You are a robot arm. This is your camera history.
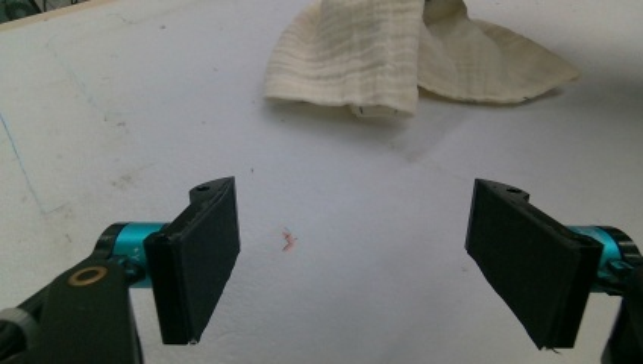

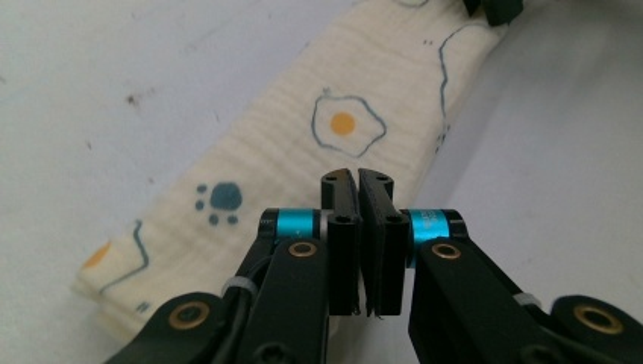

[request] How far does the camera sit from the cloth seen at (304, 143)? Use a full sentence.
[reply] Judging by eye, the cloth seen at (304, 143) is 4.9 inches from the camera.
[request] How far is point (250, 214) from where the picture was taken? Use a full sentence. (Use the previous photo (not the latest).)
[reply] Point (250, 214) sits 6.9 inches from the camera.
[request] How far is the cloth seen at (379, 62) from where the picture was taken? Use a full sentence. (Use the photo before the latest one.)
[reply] Measured from the camera, the cloth seen at (379, 62) is 8.5 inches away.
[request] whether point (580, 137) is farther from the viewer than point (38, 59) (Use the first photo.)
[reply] Nope
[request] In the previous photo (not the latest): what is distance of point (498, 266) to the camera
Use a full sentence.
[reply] In camera coordinates, point (498, 266) has a depth of 3.4 inches.
